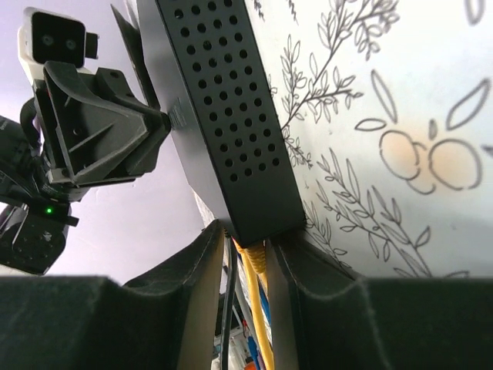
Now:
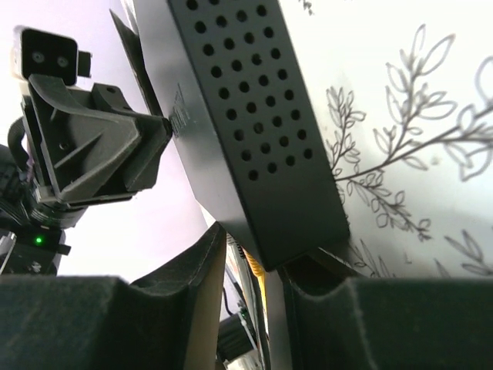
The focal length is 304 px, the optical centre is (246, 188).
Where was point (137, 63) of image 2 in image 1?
[136, 57]
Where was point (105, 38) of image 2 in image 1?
[105, 30]
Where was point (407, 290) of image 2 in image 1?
on the gripper
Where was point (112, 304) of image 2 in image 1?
on the gripper
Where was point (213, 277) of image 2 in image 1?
on the gripper
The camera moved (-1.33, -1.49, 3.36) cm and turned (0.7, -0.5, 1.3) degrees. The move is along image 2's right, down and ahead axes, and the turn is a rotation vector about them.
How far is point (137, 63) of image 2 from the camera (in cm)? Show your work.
In image 1: (136, 57)
Lens distortion: small
With the camera's turn undone = (136, 57) rotated by (-0.7, 0.5, -1.3) degrees = (137, 64)
Shift in y = 64 - 63 = 1 px, too small to triangulate
Depth by eye ~ 47.5 cm
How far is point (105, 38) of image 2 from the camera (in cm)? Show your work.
In image 1: (105, 30)
Lens distortion: small
With the camera's turn undone = (105, 30) rotated by (-0.7, 0.5, -1.3) degrees = (106, 38)
Shift in x = 106 - 105 = 1 px, too small to triangulate
Depth by eye ~ 61.5 cm
